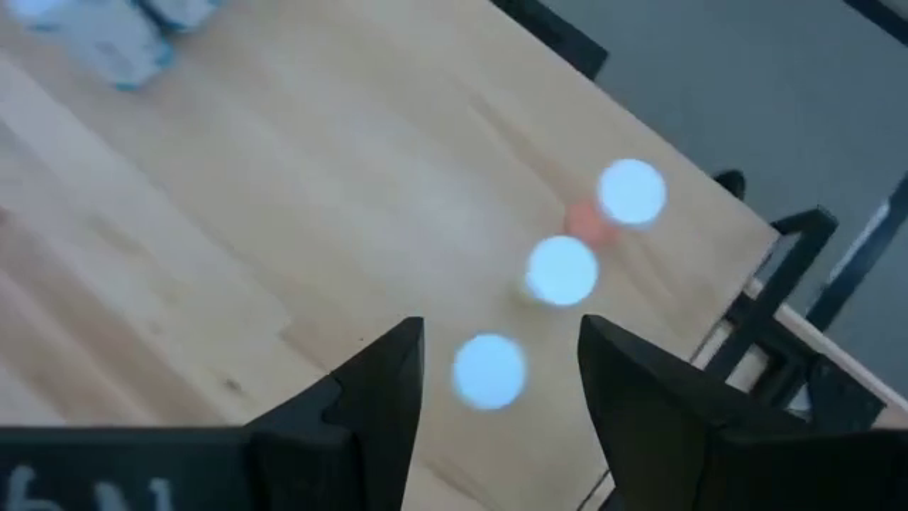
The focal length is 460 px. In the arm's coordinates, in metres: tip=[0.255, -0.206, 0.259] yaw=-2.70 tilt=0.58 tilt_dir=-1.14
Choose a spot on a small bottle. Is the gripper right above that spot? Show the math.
Small bottle: pixel (105, 30)
Spot straight below the gripper: (485, 349)
Offset right in the image ≈ -0.166 m
Offset up in the image ≈ 0.137 m
Image right, in the arm's axes = (cos(yaw), sin(yaw)) = (cos(-2.70), sin(-2.70)) = (-0.904, -0.427)
Image up, in the arm's axes = (-sin(yaw), cos(yaw)) = (0.427, -0.904)
Move = offset right * image right + offset up * image up = -0.166 * (-0.904, -0.427) + 0.137 * (0.427, -0.904) = (0.209, -0.053) m
Goal = tip + move = (0.255, -0.206) + (0.209, -0.053) = (0.464, -0.259) m
Distance to move = sqrt(0.209^2 + (-0.053)^2) = 0.216 m
Lined up (within 0.02 m)? 0.216 >= 0.02, so no
